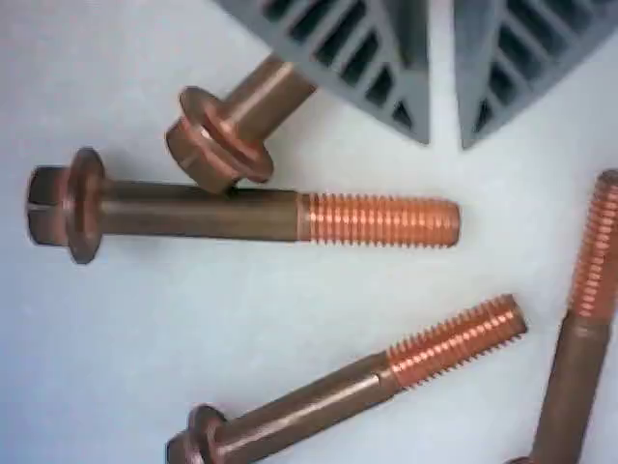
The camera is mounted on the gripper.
The range from the camera to the long bolt at (241, 212) is 174 mm.
The distance of the long bolt at (241, 212) from pixel (109, 209) is about 51 mm.
Looking through the camera, pixel (615, 258) is about 173 mm away.
The camera is separated from pixel (610, 366) by 178 mm.
The camera sees pixel (549, 314) at a depth of 189 mm.
From pixel (615, 258) to pixel (549, 314) it is 34 mm.
Pixel (247, 213) has a depth from the camera of 174 mm.
A straight line from pixel (610, 366) to pixel (247, 213) would be 160 mm long.
